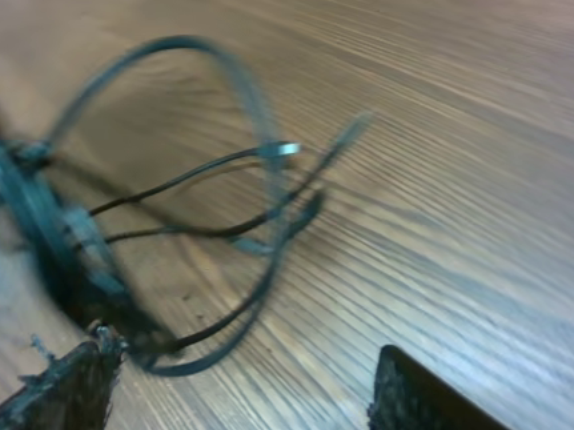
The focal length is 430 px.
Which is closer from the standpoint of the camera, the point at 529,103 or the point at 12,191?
the point at 12,191

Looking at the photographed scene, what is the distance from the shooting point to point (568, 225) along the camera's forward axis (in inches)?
10.76

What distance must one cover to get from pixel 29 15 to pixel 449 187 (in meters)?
0.633

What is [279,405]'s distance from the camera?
0.921 feet

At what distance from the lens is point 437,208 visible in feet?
0.989

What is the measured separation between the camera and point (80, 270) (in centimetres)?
14.9

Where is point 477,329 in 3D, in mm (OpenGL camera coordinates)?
(111, -67, -265)

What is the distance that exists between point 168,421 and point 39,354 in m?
0.142

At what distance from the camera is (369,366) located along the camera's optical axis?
274mm

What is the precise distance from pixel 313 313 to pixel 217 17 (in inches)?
13.11

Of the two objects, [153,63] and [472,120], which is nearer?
[472,120]

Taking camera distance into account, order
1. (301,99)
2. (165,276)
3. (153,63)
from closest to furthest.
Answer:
(165,276) → (301,99) → (153,63)

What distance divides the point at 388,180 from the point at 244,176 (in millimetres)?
116

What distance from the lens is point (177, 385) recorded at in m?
0.306

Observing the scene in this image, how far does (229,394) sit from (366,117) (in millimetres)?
230

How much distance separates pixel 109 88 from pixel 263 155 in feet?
0.736

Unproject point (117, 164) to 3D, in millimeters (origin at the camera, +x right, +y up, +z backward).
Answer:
(-168, 50, -414)

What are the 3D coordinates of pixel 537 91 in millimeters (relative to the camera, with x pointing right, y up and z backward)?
(173, 86, -313)

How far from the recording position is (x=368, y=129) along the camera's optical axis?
342mm

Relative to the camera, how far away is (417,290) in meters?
0.284

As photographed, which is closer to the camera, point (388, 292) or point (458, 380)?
point (458, 380)

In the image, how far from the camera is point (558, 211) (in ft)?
0.913

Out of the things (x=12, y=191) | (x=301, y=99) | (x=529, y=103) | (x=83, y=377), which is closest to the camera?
(x=83, y=377)
